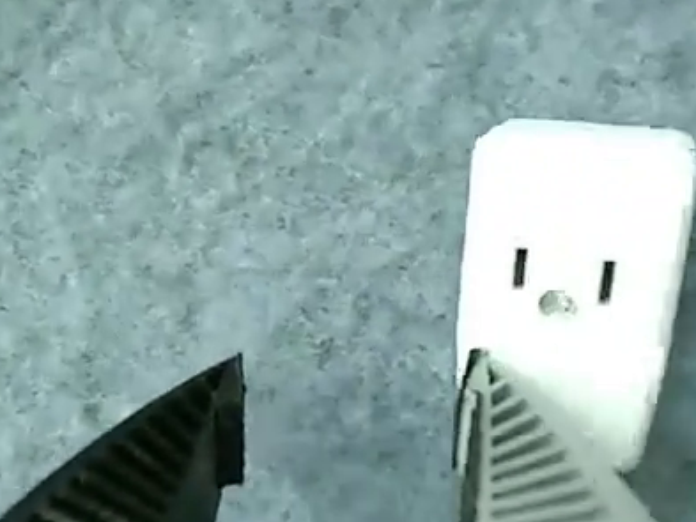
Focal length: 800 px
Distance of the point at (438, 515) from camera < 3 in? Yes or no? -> no
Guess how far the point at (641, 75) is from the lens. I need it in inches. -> Roughly 5.1 in.
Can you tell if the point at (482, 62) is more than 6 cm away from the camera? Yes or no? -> yes
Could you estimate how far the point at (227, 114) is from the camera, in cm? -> 13.6 cm.
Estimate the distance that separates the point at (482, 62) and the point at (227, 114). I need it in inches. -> My estimate is 1.7 in.
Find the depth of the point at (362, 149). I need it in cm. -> 13.6 cm, roughly.
